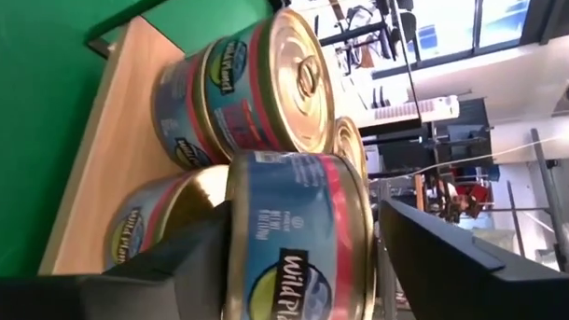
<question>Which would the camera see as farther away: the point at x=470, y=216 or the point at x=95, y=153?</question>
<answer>The point at x=470, y=216</answer>
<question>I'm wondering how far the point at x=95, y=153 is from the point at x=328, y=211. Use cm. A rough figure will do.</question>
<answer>12 centimetres</answer>
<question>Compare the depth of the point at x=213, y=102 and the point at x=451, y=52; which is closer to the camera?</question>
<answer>The point at x=213, y=102</answer>
